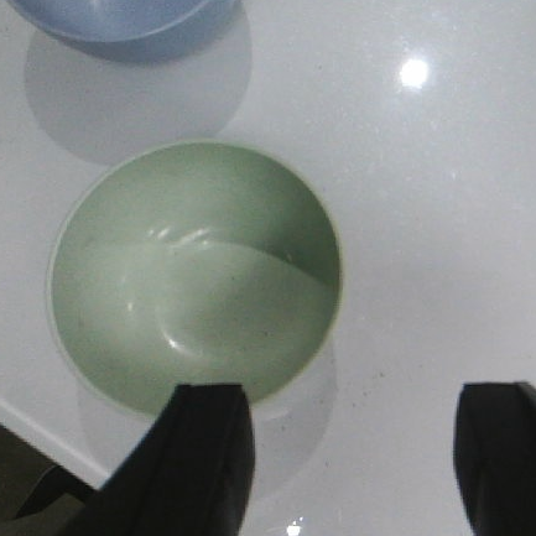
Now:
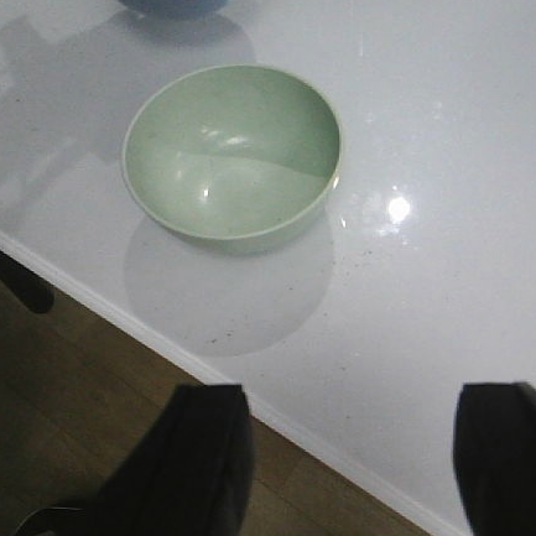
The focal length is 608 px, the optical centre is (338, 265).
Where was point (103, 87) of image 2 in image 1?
[27, 126]
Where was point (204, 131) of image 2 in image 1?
[159, 220]
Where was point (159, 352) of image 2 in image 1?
hidden
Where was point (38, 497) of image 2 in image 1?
hidden
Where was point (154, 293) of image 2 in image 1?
[113, 437]
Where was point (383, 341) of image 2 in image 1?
[398, 501]
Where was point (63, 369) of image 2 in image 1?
hidden
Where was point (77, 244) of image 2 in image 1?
[14, 367]
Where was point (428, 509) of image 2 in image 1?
out of view
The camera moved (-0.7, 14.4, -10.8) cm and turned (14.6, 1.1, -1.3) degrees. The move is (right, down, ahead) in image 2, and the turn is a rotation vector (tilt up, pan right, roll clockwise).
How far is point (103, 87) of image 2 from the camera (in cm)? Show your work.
In image 1: (27, 126)
Lens distortion: small
Without the rotation = (27, 126) rotated by (-14.6, -1.1, 1.3) degrees = (22, 276)
Disparity in y = 276 - 87 = 189 px
Pixels from centre = 276 - 265 = 11 px
Depth = (focal length * move down - pixels from centre * move ahead) / disparity = (608 * 14.4 - 11 * (-10.8)) / 189 = (8755.2 - (-118.8)) / 189 = 8874 / 189 = 47.0 cm
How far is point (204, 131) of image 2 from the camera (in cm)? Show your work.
In image 1: (159, 220)
Lens distortion: small
Without the rotation = (159, 220) rotated by (-14.6, -1.1, 1.3) degrees = (143, 372)
Disparity in y = 372 - 131 = 241 px
Pixels from centre = 372 - 265 = 107 px
Depth = (focal length * move down - pixels from centre * move ahead) / disparity = (608 * 14.4 - 107 * (-10.8)) / 241 = (8755.2 - (-1155.6)) / 241 = 9910.8 / 241 = 41.1 cm
